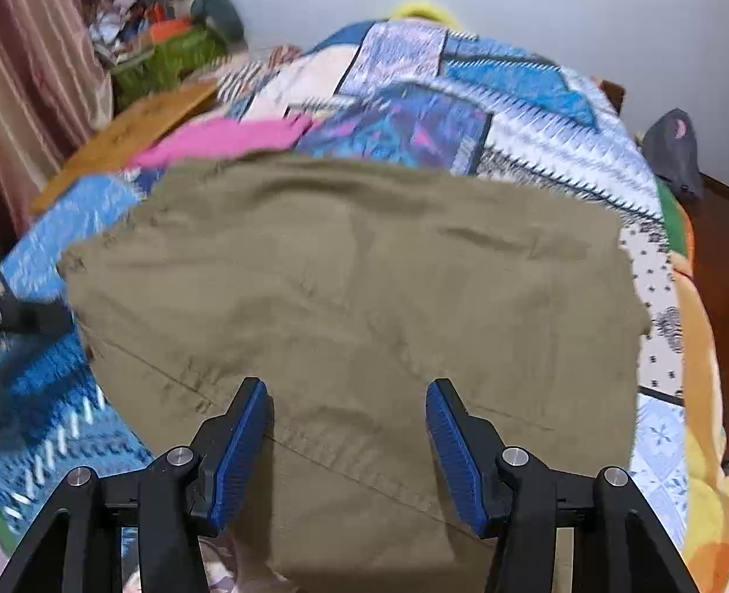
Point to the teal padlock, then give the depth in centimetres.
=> Not in this picture
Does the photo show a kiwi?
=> No
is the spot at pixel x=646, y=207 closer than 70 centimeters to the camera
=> Yes
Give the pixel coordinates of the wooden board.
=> x=134, y=130
